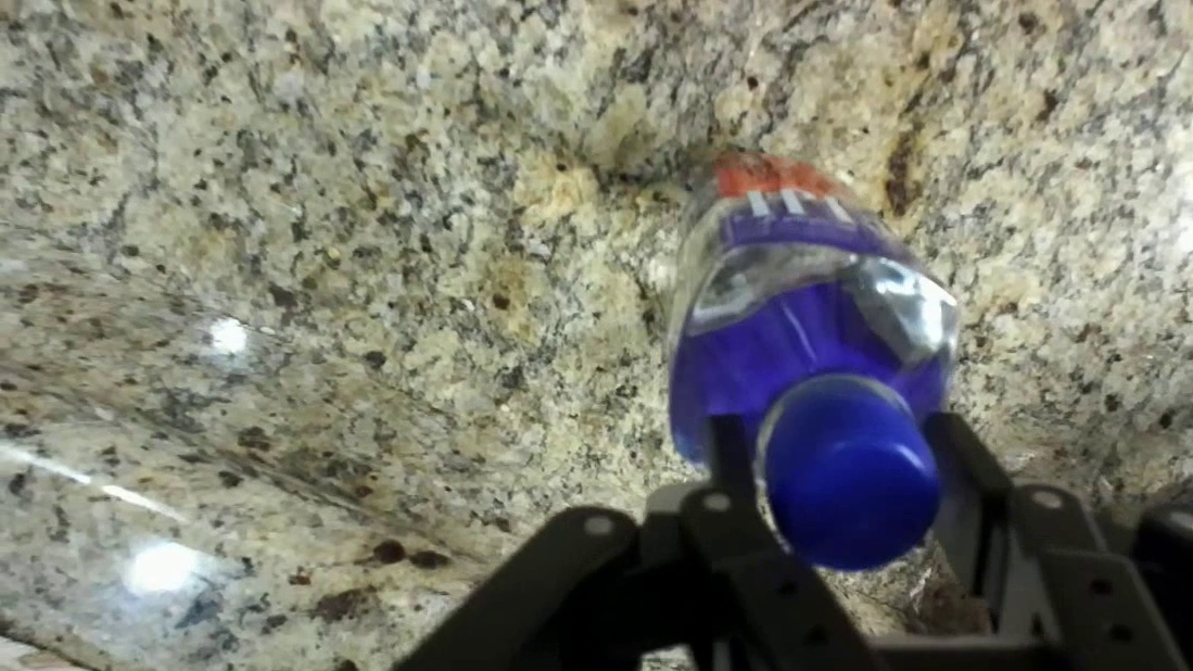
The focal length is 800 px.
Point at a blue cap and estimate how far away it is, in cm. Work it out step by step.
Pixel: (851, 476)
Edge pixels: (830, 378), (870, 567)
Span in pixels = √((870 - 830)² + (567 - 378)²) = 193 px
Physical span ≈ 3.6 cm
Depth = focal length × physical span / span in pixels = 800 × 3.6 / 193 = 14.9 cm
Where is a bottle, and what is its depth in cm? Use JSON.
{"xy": [812, 316], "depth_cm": 17.3}
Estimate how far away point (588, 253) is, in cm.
30.2
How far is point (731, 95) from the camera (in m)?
0.28
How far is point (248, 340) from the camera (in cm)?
30.6
